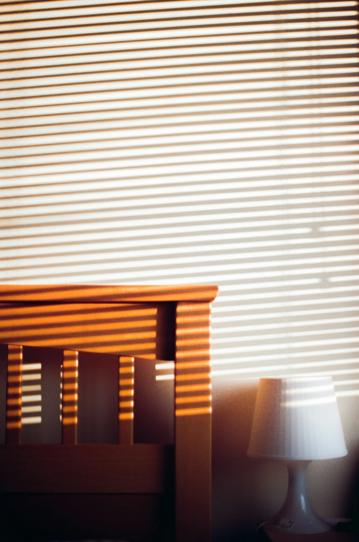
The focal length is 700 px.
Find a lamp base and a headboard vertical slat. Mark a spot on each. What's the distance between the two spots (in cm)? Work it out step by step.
Lamp base: pixel (297, 506), depth ≈ 135.1 cm
Headboard vertical slat: pixel (14, 394), depth ≈ 132.0 cm
Gap across the image ≈ 58.5 cm
Depth gap = 135.1 − 132.0 = 3.1 cm
Straight-line distance = √(gap across the image² + depth gap²) = √(58.5² + 3.1²) = 58.6 cm
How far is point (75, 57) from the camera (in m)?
1.58
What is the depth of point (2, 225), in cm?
154.2
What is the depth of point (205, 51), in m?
1.58
